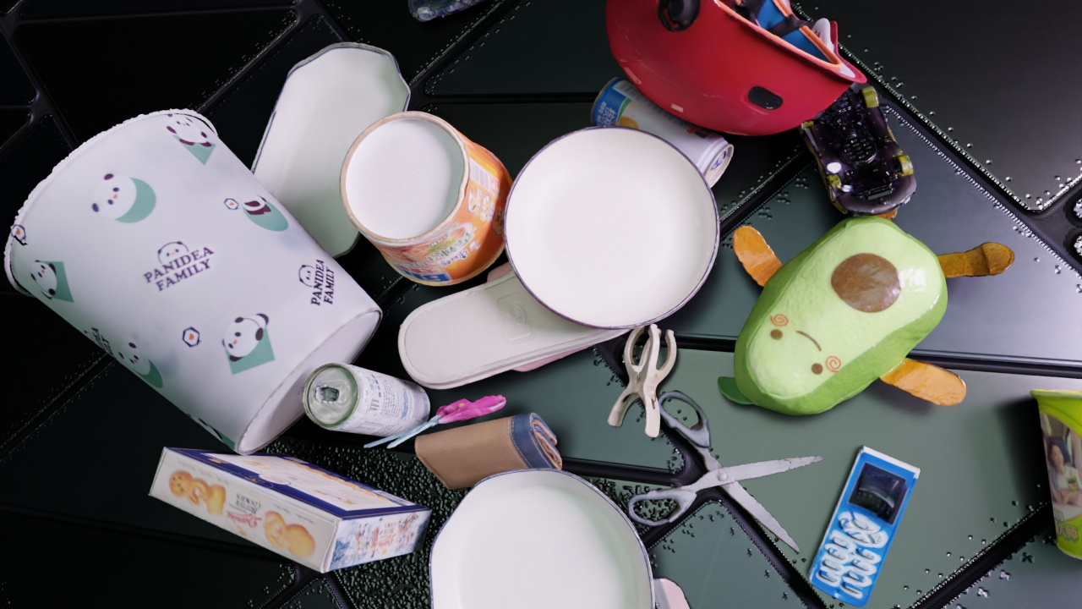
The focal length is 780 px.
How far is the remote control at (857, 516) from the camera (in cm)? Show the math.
Edge pixels: (890, 457), (834, 597)
Physical size parallel to the image plane ~ 12.5 cm
Size in the image = sqrt((890 - 834)**2 + (597 - 457)**2) = 151 px
Distance from the camera = focal length * physical size / size in the image = 780 * 12.5 / 151 = 64.6 cm
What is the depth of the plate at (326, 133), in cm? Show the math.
Edge pixels: (386, 50), (313, 239)
Physical size parallel to the image plane ~ 22.3 cm
Size in the image = sqrt((386 - 313)**2 + (239 - 50)**2) = 203 px
Distance from the camera = focal length * physical size / size in the image = 780 * 22.3 / 203 = 85.7 cm
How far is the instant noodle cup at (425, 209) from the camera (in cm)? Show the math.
Edge pixels: (425, 112), (425, 285)
Physical size parallel to the image plane ~ 15.9 cm
Size in the image = 285 - 112 = 173 px
Distance from the camera = focal length * physical size / size in the image = 780 * 15.9 / 173 = 71.7 cm
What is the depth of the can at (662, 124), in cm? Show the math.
Edge pixels: (597, 95), (728, 165)
Physical size parallel to the image plane ~ 14.3 cm
Size in the image = sqrt((728 - 597)**2 + (165 - 95)**2) = 149 px
Distance from the camera = focal length * physical size / size in the image = 780 * 14.3 / 149 = 74.9 cm
